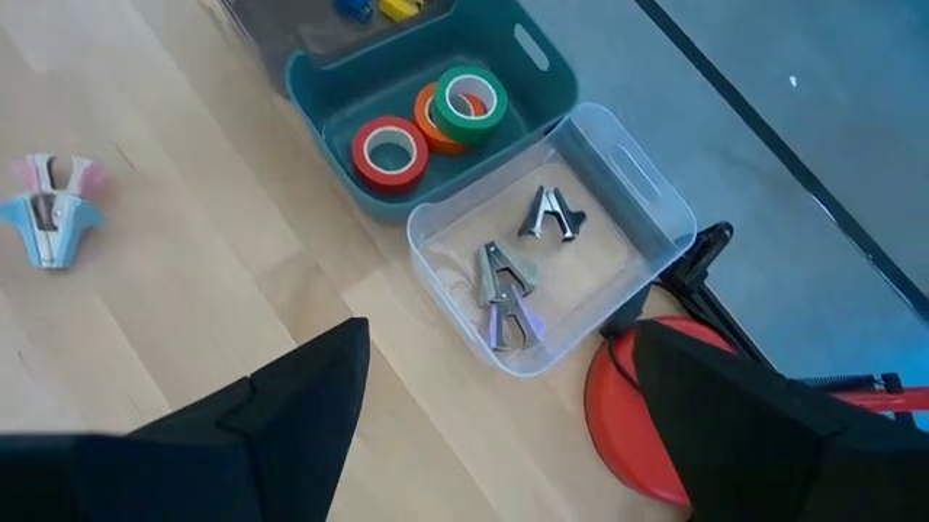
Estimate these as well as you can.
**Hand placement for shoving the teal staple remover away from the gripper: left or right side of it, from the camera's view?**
Right.

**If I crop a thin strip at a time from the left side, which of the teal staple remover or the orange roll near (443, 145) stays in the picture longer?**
The orange roll.

